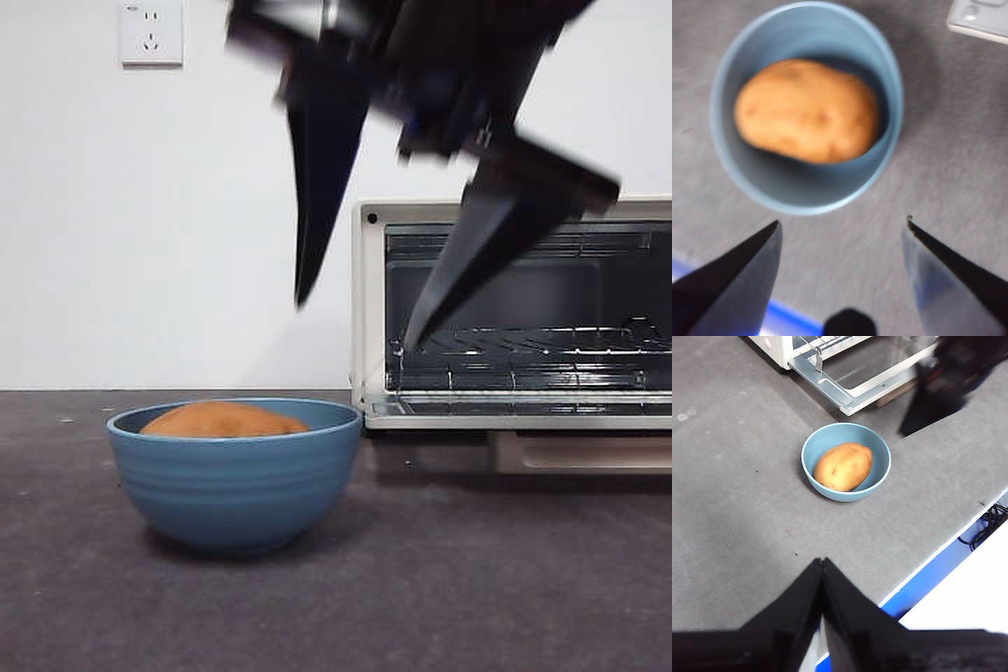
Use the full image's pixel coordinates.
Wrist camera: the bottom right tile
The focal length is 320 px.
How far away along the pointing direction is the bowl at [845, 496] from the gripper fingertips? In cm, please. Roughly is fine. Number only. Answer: 29
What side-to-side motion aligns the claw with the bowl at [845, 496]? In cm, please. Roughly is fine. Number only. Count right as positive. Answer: 3
